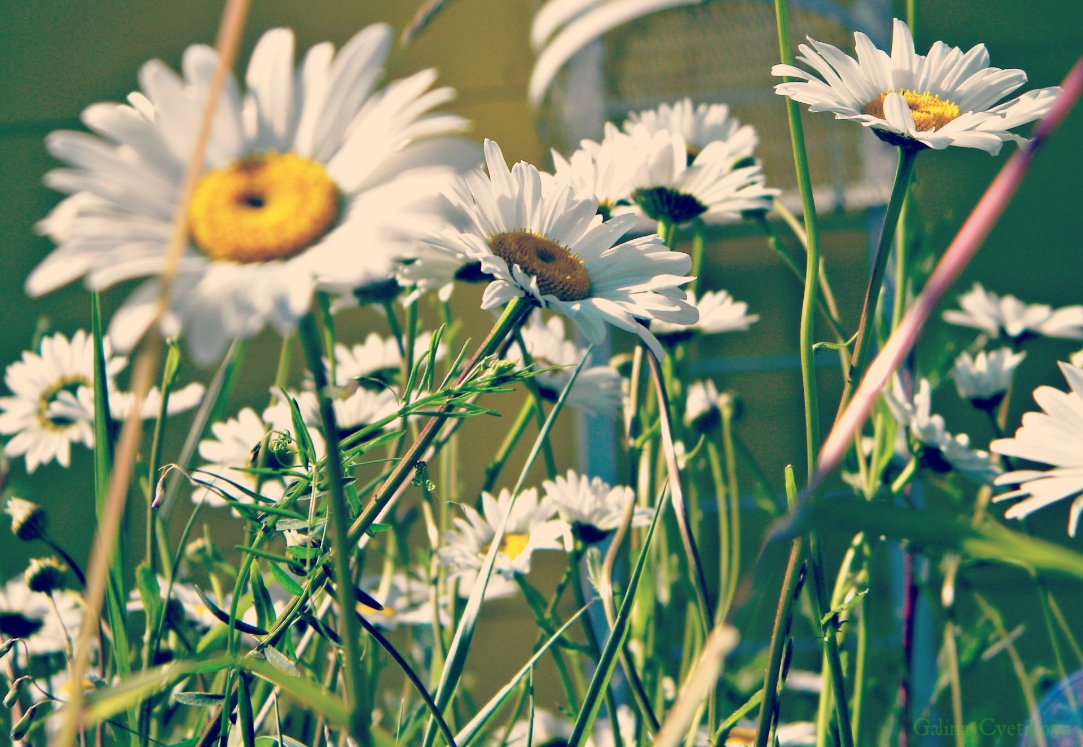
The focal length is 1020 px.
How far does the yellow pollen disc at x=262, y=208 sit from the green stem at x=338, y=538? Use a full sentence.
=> A string stretched from the green stem at x=338, y=538 to the yellow pollen disc at x=262, y=208 would measure 4.3cm.
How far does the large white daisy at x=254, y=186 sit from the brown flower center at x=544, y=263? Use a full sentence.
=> A string stretched from the brown flower center at x=544, y=263 to the large white daisy at x=254, y=186 would measure 6.6cm.
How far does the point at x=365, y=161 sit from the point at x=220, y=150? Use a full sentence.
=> A string stretched from the point at x=220, y=150 to the point at x=365, y=161 would measure 2.1cm.
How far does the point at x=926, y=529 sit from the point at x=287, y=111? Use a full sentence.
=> A string stretched from the point at x=287, y=111 to the point at x=926, y=529 would measure 9.9cm.
